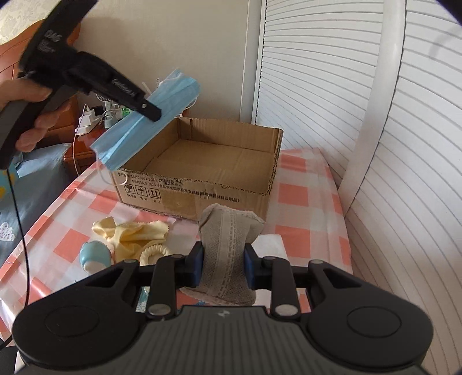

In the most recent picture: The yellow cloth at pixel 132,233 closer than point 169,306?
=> No.
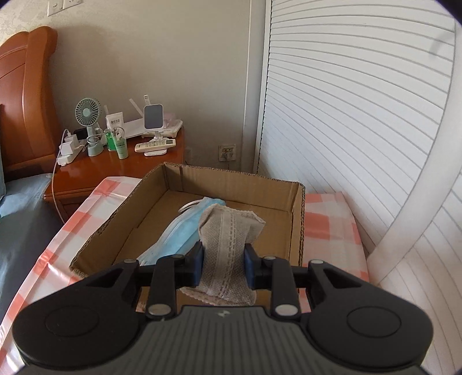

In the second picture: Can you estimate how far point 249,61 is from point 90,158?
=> 72.4 cm.
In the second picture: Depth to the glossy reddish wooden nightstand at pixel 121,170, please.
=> 60.2 cm.
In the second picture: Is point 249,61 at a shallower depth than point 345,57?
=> No.
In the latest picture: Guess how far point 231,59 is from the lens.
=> 75.1 cm.
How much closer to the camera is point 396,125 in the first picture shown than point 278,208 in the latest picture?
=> 13.0 cm.
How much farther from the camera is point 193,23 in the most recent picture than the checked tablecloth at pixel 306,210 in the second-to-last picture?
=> 27.1 cm.
